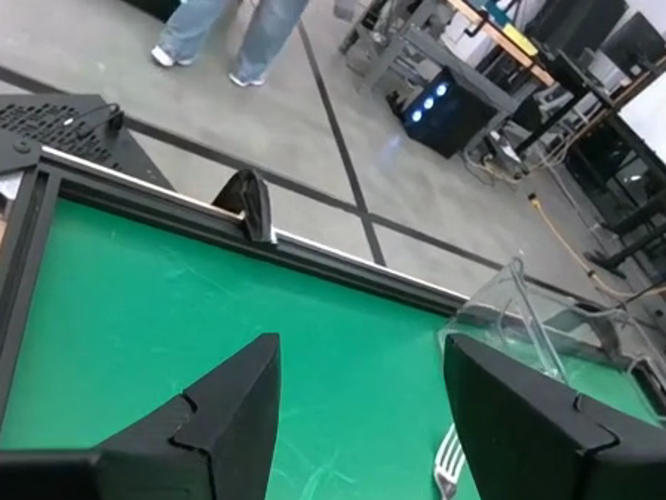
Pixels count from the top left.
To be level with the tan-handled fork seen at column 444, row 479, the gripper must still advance 187 mm.
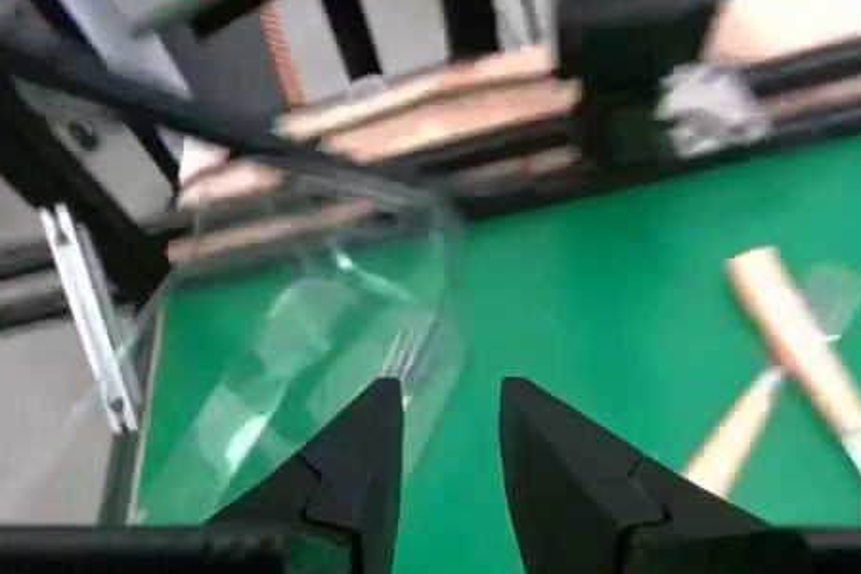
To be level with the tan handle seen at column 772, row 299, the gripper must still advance 228 mm.
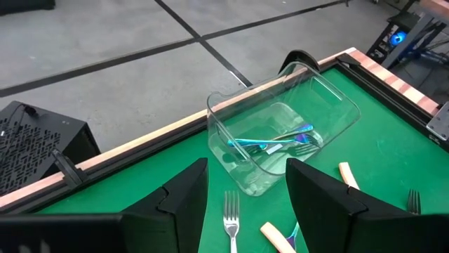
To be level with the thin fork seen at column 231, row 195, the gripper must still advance 218 mm.
